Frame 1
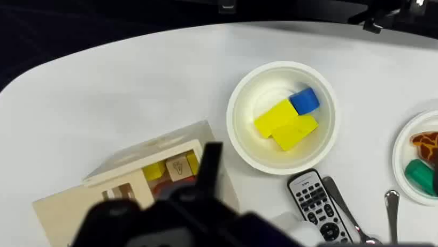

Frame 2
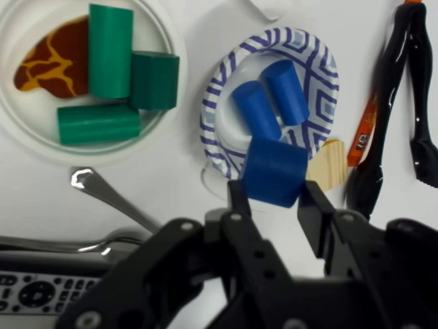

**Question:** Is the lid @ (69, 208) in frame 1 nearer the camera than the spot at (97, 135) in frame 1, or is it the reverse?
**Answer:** lid @ (69, 208) in frame 1

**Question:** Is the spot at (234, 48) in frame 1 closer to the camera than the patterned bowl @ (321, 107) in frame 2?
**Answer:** No.

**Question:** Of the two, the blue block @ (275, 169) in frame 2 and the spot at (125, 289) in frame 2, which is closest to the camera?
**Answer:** spot at (125, 289) in frame 2

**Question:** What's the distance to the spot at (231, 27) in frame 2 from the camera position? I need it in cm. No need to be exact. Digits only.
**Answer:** 29

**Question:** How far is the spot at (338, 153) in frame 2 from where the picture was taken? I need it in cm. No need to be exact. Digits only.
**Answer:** 41

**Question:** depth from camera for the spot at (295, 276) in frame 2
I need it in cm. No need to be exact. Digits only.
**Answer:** 49

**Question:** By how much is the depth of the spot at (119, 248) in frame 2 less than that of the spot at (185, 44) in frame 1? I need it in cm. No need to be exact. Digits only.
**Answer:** 24

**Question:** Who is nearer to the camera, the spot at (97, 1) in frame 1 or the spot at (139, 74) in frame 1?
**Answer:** spot at (139, 74) in frame 1

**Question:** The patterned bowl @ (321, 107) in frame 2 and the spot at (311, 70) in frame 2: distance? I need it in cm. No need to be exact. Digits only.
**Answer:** 4

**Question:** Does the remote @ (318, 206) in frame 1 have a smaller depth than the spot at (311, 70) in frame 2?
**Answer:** No.

